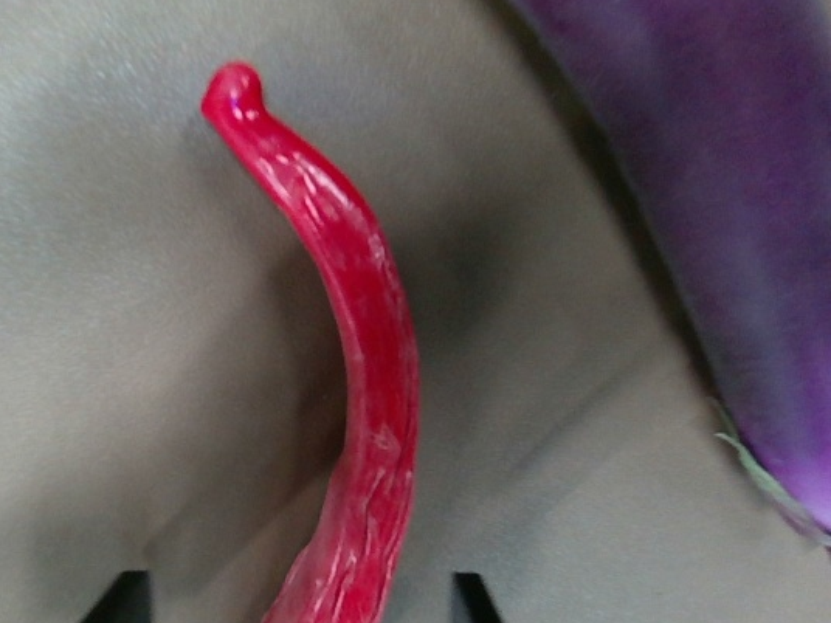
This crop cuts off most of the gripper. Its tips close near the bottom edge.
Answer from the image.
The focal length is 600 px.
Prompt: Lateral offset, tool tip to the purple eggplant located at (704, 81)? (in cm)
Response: Right: 7.7 cm.

